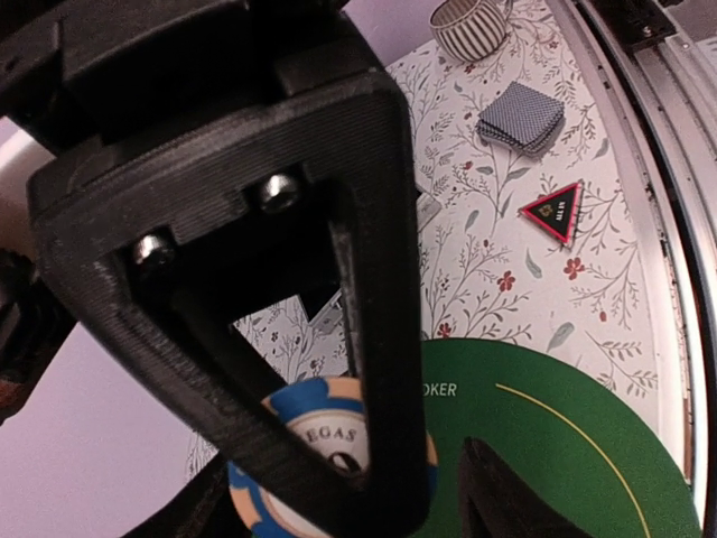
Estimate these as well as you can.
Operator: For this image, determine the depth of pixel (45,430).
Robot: 43.7cm
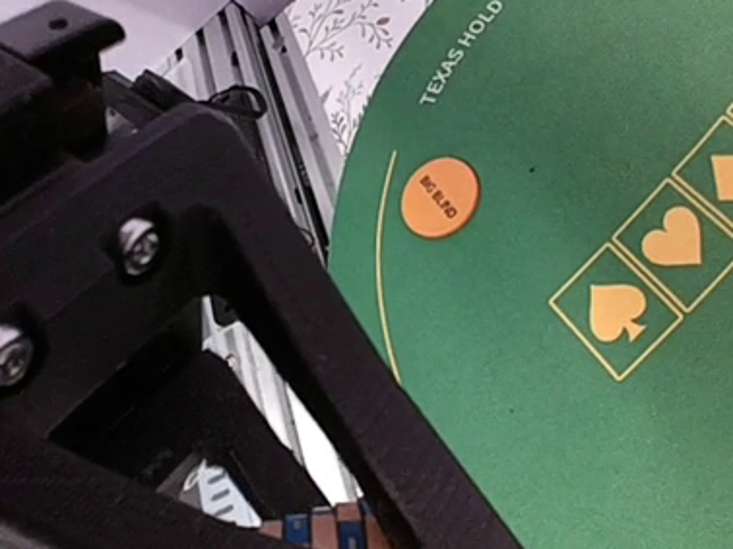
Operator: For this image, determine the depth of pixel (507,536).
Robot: 7.1cm
